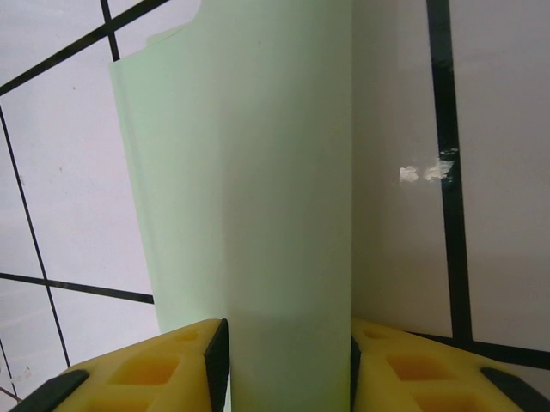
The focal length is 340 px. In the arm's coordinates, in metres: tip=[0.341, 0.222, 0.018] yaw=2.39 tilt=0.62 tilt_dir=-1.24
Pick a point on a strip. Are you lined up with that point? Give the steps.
Strip: at (457, 287)
Going straight down, the gripper lands at: (282, 334)
Offset right in the picture ≈ 0.040 m
Offset up in the picture ≈ 0.020 m
Picture right, in the arm's axes = (cos(yaw), sin(yaw)) = (cos(2.39), sin(2.39)) = (-0.731, 0.683)
Picture up, in the arm's axes = (-sin(yaw), cos(yaw)) = (-0.683, -0.731)
Move = offset right * picture right + offset up * picture up = 0.040 * (-0.731, 0.683) + 0.020 * (-0.683, -0.731) = (-0.043, 0.013) m
New position = tip + move = (0.341, 0.222) + (-0.043, 0.013) = (0.298, 0.235) m
Distance to move = sqrt((-0.043)^2 + 0.013^2) = 0.045 m
Lined up (within 0.02 m)? 0.045 >= 0.02, so no
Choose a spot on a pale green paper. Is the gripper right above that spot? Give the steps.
Pale green paper: at (209, 154)
Going straight down, the gripper lands at: (282, 334)
Offset right in the picture ≈ -0.028 m
Offset up in the picture ≈ 0.049 m
Picture right, in the arm's axes = (cos(yaw), sin(yaw)) = (cos(2.39), sin(2.39)) = (-0.731, 0.683)
Picture up, in the arm's axes = (-sin(yaw), cos(yaw)) = (-0.683, -0.731)
Move = offset right * picture right + offset up * picture up = -0.028 * (-0.731, 0.683) + 0.049 * (-0.683, -0.731) = (-0.013, -0.055) m
New position = tip + move = (0.341, 0.222) + (-0.013, -0.055) = (0.328, 0.167) m
Distance to move = sqrt((-0.013)^2 + (-0.055)^2) = 0.057 m
Lined up (within 0.02 m)? 0.057 >= 0.02, so no
